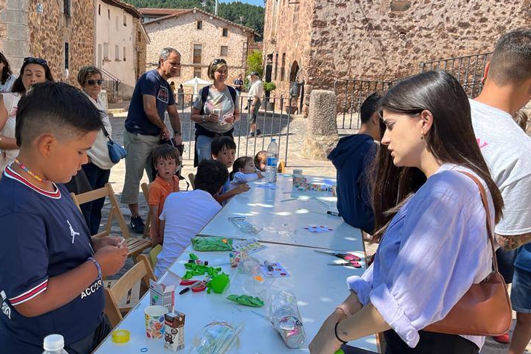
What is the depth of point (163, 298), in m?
2.035
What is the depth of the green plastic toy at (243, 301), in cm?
223.0
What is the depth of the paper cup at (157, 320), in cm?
188.5
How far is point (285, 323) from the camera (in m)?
1.967
